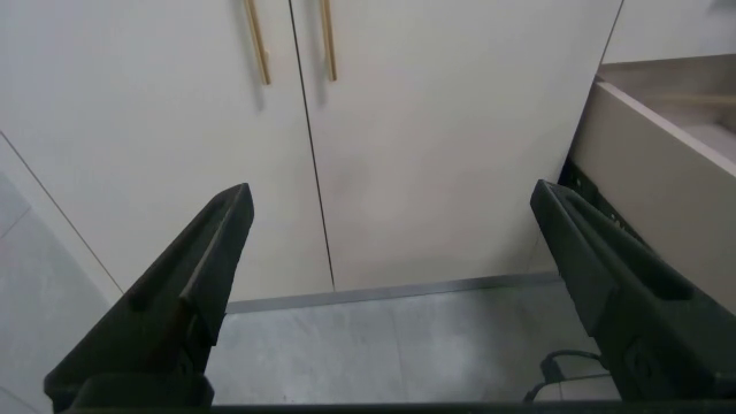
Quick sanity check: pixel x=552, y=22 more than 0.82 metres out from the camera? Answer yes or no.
No
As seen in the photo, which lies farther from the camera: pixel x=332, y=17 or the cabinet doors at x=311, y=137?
The cabinet doors at x=311, y=137
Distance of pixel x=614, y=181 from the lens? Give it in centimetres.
About 52.0 centimetres
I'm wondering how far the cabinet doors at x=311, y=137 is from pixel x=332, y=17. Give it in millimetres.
About 159 millimetres
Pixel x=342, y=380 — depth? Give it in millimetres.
About 738 millimetres
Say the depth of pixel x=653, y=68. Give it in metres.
About 0.590 metres
